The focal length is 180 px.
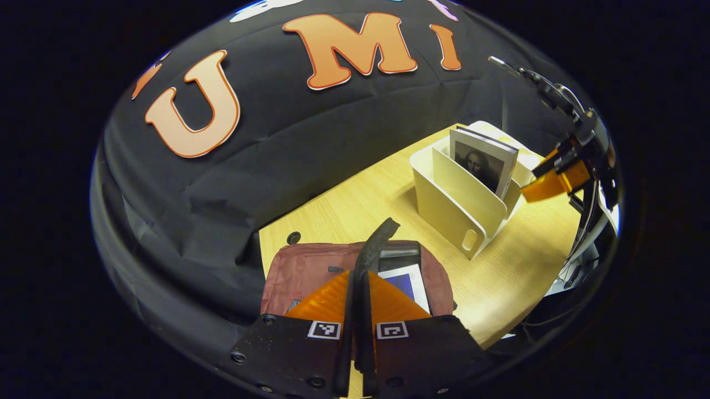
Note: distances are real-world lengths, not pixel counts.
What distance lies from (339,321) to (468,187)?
1.307ft

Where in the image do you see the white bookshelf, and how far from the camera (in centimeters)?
(457, 205), 28.8 centimeters

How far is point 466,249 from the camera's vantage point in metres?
0.341

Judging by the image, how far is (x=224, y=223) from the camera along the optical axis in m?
0.552

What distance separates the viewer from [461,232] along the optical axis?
327 millimetres

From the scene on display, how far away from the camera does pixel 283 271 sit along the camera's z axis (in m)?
0.364

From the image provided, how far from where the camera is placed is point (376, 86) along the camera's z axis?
0.433 m

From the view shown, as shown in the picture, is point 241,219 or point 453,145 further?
point 241,219

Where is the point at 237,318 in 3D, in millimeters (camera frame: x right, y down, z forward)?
(-400, 457, 385)

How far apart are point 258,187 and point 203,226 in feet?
0.974

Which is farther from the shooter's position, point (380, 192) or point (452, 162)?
point (380, 192)

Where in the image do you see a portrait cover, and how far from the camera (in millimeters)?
(483, 164), 298 millimeters

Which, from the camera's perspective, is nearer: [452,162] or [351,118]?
[452,162]

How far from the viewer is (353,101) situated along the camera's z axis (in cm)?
44.8

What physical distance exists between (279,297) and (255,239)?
1.369 ft

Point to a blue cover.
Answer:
(405,284)

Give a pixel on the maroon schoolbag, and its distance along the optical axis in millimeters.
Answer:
[302, 269], 361 millimeters

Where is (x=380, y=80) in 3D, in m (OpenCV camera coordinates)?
(0.086, -0.429, 0.419)

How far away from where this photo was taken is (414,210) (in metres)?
0.511

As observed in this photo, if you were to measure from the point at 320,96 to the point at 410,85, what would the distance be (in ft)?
1.072

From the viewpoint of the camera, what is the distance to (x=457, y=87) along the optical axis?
0.536m
